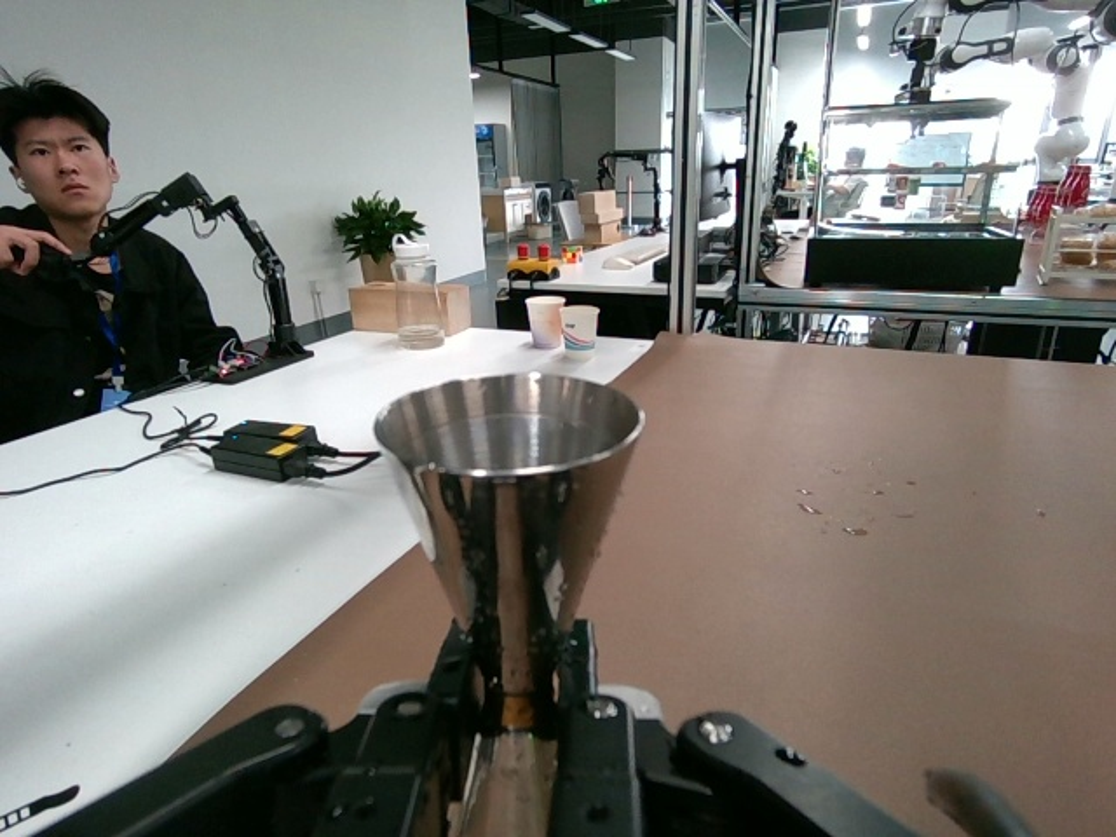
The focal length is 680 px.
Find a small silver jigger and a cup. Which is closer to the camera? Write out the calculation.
Small silver jigger: at (520, 513), depth ≈ 10.5 cm
Cup: at (544, 309), depth ≈ 123.0 cm
Compare the depths: 10.5 < 123.0
Closer: small silver jigger
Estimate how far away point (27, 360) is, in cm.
125.6
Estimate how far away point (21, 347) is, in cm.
125.1
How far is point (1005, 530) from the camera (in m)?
0.589
